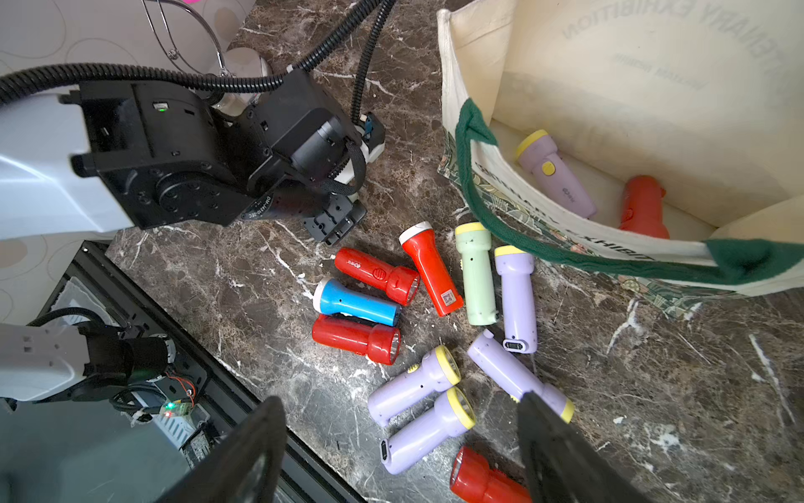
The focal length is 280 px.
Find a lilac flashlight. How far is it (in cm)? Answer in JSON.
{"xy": [501, 365], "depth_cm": 32.8}
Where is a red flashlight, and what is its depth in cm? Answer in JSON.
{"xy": [417, 239], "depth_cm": 36.9}
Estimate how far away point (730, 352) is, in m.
0.31
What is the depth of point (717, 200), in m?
0.31
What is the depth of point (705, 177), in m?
0.30
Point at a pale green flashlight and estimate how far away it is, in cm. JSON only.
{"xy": [473, 236], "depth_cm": 35.3}
